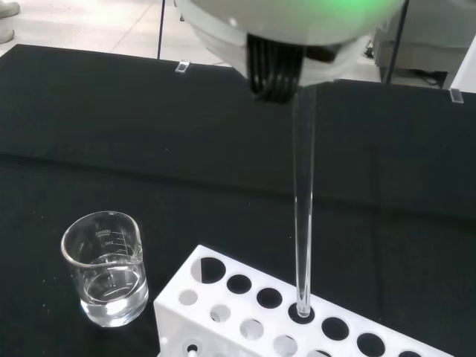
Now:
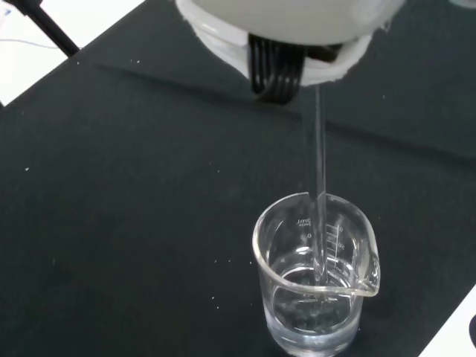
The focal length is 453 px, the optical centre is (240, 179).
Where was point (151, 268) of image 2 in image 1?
out of view
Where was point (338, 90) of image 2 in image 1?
[133, 148]
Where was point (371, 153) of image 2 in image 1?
[157, 189]
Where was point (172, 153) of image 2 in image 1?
[0, 210]
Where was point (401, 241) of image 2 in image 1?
[177, 242]
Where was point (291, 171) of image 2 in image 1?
[100, 209]
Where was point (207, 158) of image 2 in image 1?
[31, 209]
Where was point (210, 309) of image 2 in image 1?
[42, 313]
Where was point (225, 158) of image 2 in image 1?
[46, 207]
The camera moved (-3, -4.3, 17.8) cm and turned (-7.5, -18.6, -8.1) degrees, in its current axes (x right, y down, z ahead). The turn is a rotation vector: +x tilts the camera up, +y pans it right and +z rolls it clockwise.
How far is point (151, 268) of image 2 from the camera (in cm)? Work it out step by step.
Same point in image 1: out of view, so can't triangulate
Depth by eye ≈ 36.5 cm
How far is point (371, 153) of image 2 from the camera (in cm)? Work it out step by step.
Same point in image 1: (157, 189)
Lens distortion: small
With the camera's turn undone = (157, 189) rotated by (7.5, 18.6, 8.1) degrees = (309, 128)
Shift in x = 309 - 371 = -62 px
Pixels from centre = 309 - 240 = 69 px
Depth = (focal length * move right - pixels from centre * move ahead) / shift = (453 * (-3) - 69 * 17.8) / (-62) = (-1359 - 1228.2) / (-62) = -2587.2 / (-62) = 41.7 cm
